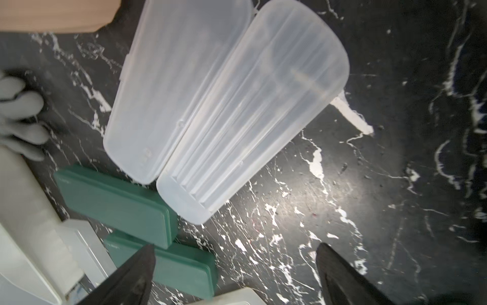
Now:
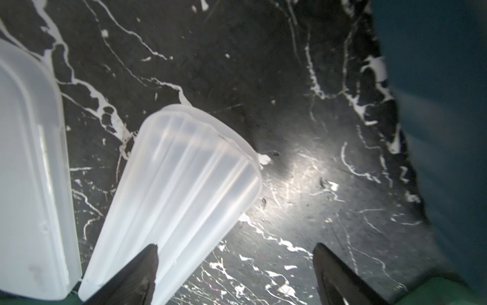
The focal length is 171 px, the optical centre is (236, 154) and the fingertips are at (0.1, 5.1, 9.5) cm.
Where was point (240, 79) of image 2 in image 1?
[387, 54]
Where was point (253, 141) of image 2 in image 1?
[367, 110]
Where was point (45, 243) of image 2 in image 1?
[171, 134]
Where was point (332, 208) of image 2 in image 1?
[401, 196]
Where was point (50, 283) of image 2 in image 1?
[151, 166]
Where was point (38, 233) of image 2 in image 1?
[172, 124]
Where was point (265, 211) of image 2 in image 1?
[341, 175]
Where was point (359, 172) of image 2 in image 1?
[445, 172]
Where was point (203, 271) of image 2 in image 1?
[255, 209]
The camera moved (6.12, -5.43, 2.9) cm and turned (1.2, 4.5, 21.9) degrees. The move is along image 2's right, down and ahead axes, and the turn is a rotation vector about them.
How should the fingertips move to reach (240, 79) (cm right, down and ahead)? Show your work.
Same point in image 1: (387, 54)
Lens distortion: small
Corrected for the turn = (387, 54) rotated by (-1.2, -4.5, -21.9) degrees = (320, 21)
Shift in x = 320 - 240 = 80 px
Pixels from centre = 320 - 236 = 84 px
Depth = (focal length · move right - pixels from centre · move ahead) / shift = (171 · 6.12 - 84 · 2.9) / 80 = (1046.52 - 243.6) / 80 = 802.92 / 80 = 10.0 cm
Right of the camera ≈ 0.2 cm
Down from the camera ≈ -4.1 cm
Offset = (right, down, depth) - fingertips = (0.2, -4.1, 10.0) - (0.1, 5.1, 9.5) = (0.1, -9.2, 0.5) cm
Would closing now pinch that exact spot? no
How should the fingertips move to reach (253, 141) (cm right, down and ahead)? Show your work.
Same point in image 1: (367, 110)
Lens distortion: small
Corrected for the turn = (367, 110) rotated by (-1.2, -4.5, -21.9) degrees = (323, 75)
Shift in x = 323 - 253 = 70 px
Pixels from centre = 323 - 236 = 87 px
Depth = (focal length · move right - pixels from centre · move ahead) / shift = (171 · 6.12 - 87 · 2.9) / 70 = (1046.52 - 252.3) / 70 = 794.22 / 70 = 11.3 cm
Right of the camera = (x - centre x) · depth / focal length = (253 - 236) · 11.3 / 171 = 1.1 cm
Down from the camera = (y - centre y) · depth / focal length = (141 - 154) · 11.3 / 171 = -0.9 cm
Offset = (right, down, depth) - fingertips = (1.1, -0.9, 11.3) - (0.1, 5.1, 9.5) = (1.0, -6.0, 1.8) cm
Would closing now pinch that exact spot? no
